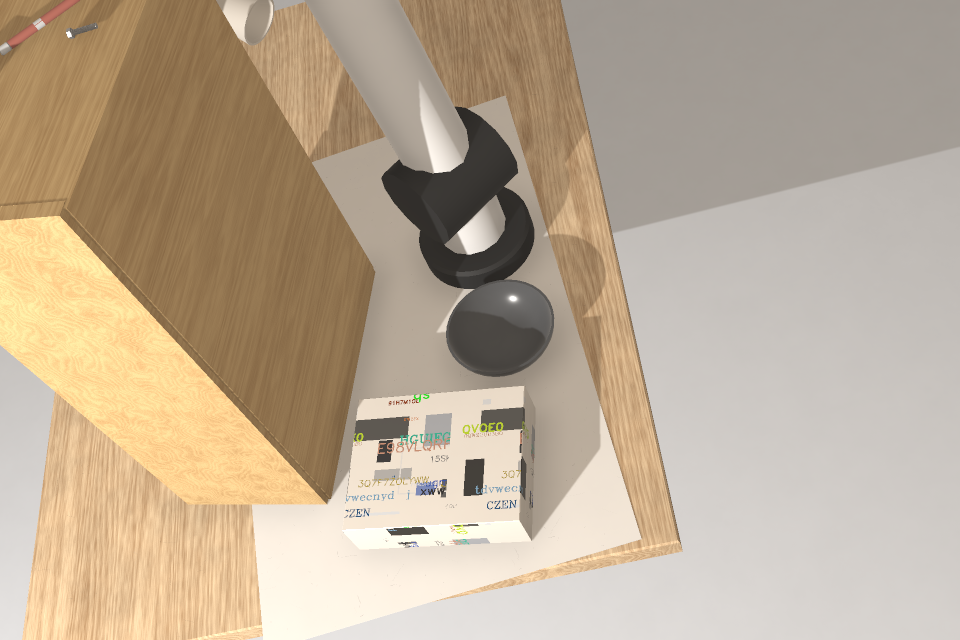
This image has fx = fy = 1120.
Can you tell how far the bowl near (x=500, y=328) is from the camera? Round it. Answer: Close to 1.3 meters.
Can you tell how far the point at (x=361, y=537) is from the camera? Round it. Answer: Close to 1.2 meters.
Can you tell how far the box near (x=442, y=469) is from the camera? Round it. Answer: Close to 1.2 meters.
Can you tell how far the point at (x=838, y=414) is from the camera? Round it. Answer: Close to 1.9 meters.
Can you tell how far the point at (x=41, y=453) is from the camera? Round it. Answer: Close to 2.3 meters.
Can you tell how far the point at (x=578, y=563) is from the camera? Round it. Answer: Close to 1.1 meters.
